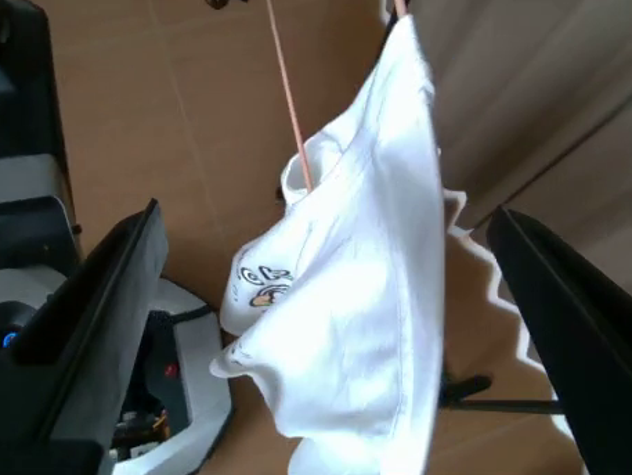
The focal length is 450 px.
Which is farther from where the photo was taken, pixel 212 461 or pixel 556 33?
pixel 212 461

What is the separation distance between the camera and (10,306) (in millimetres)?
408

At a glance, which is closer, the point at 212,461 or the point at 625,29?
the point at 625,29

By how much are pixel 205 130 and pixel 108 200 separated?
1.223 feet

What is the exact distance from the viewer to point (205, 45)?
1.513m

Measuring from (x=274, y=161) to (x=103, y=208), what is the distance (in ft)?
1.793

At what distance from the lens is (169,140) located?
1398mm

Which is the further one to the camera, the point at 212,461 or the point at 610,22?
the point at 212,461

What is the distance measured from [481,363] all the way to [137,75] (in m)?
1.414

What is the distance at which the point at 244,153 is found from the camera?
141.5 cm

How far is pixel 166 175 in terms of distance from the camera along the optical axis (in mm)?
1365

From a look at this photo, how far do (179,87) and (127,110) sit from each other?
0.182 meters

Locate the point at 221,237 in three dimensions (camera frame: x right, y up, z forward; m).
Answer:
(-0.284, -0.001, 1.330)

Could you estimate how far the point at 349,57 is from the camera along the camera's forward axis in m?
1.551

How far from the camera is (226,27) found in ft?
5.059

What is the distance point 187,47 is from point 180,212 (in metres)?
0.599

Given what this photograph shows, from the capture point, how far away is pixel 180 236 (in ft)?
4.316

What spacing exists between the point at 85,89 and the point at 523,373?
5.315ft

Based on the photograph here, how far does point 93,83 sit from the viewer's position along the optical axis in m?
1.423

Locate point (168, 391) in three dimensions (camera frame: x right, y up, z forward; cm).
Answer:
(-33.5, -34.8, 98.0)

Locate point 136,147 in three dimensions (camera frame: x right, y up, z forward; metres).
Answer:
(-0.570, 0.285, 1.378)
